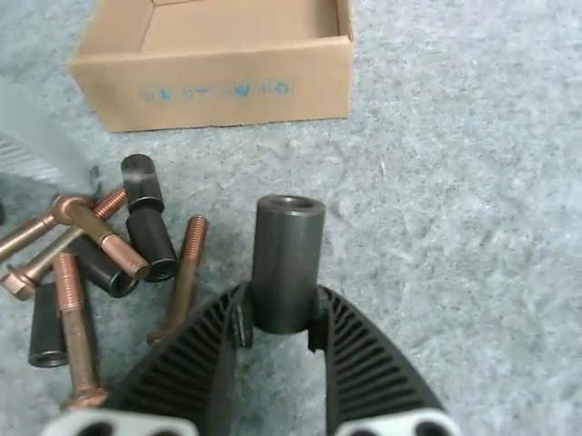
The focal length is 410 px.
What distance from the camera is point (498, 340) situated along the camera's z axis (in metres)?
0.170

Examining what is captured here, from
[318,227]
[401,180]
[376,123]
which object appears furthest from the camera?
[376,123]

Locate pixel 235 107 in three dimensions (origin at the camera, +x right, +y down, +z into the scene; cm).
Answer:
(-3.8, -6.3, 23.1)

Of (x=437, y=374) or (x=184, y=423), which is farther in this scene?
(x=437, y=374)

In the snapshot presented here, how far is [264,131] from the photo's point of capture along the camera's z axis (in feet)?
0.807

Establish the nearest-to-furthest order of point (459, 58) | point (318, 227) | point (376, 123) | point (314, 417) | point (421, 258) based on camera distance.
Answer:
point (318, 227)
point (314, 417)
point (421, 258)
point (376, 123)
point (459, 58)

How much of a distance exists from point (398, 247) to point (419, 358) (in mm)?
52

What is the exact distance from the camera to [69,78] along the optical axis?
292mm

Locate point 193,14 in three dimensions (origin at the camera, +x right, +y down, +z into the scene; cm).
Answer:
(-8.4, -15.9, 31.9)

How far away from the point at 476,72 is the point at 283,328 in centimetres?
22.2

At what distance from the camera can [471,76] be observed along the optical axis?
25.7 cm

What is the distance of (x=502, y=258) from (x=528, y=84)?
0.125m

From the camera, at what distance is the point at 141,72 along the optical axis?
0.696ft

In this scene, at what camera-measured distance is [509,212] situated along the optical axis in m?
0.202

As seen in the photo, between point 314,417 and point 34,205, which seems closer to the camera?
point 314,417

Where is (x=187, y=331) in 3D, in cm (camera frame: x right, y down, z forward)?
(-2.8, 2.8, 10.0)

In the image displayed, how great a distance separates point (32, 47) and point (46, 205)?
16.8 centimetres

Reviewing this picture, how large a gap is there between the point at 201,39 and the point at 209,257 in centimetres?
18.1

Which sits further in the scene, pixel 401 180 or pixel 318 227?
pixel 401 180

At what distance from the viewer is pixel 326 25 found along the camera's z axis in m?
0.297

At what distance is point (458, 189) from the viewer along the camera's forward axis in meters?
0.212

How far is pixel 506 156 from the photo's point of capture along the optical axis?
0.723 feet

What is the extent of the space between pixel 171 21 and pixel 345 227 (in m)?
0.228
